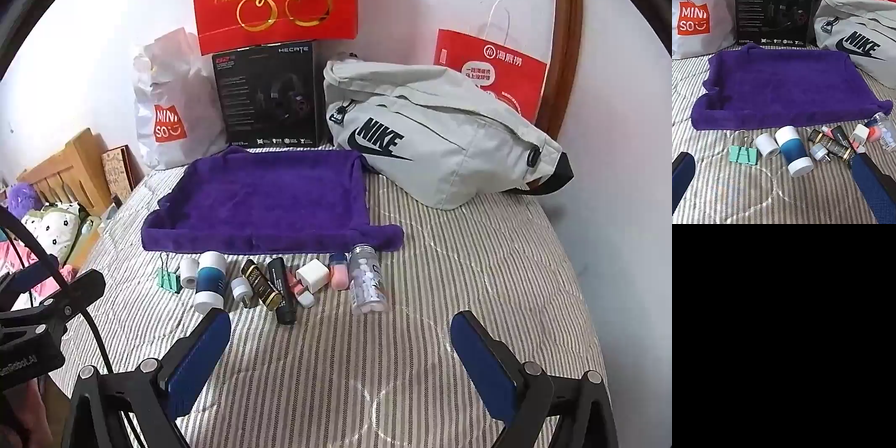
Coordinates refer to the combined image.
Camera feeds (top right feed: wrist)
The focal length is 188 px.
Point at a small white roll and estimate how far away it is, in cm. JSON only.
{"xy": [766, 144], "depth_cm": 27.6}
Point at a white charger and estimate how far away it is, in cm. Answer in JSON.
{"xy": [860, 136], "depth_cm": 29.1}
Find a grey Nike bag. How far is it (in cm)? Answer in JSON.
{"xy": [884, 41], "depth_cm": 38.7}
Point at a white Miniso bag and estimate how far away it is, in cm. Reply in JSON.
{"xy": [687, 10], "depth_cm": 37.3}
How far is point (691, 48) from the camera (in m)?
0.45
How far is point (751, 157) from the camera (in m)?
0.28
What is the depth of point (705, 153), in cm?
28.3
